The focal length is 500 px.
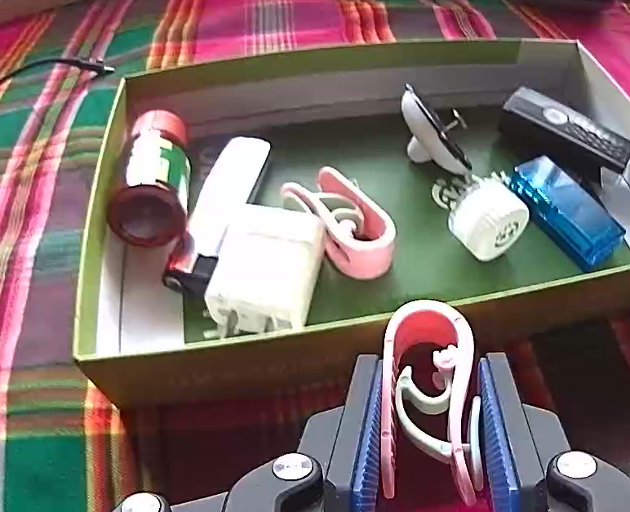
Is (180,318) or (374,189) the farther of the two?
(374,189)

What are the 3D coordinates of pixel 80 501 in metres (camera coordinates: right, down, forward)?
(-0.081, 0.079, 0.139)

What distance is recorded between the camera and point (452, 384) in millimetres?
112

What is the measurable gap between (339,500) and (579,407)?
0.383 ft

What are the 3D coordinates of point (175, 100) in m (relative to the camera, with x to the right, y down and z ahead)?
(-0.071, -0.074, 0.233)

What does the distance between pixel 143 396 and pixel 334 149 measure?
5.45 inches

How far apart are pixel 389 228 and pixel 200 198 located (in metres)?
0.078

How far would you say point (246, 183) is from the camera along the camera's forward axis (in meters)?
0.203

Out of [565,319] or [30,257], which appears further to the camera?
[30,257]

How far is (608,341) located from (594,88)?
142 millimetres

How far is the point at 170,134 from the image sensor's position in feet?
0.659

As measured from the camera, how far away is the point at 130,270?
7.51 inches

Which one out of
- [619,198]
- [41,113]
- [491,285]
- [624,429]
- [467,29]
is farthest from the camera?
[467,29]

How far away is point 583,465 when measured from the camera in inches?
2.76

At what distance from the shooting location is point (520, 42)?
23.2 cm

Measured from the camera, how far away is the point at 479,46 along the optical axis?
0.232 m

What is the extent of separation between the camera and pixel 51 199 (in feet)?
0.722

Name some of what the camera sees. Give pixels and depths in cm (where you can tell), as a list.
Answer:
- pink clip [431,369]
- white round cap [487,220]: 17.1 cm
- white charger [257,270]: 16.6 cm
- red-capped jar [151,178]: 17.7 cm
- black remote [565,129]: 20.4 cm
- green box [296,351]: 14.1 cm
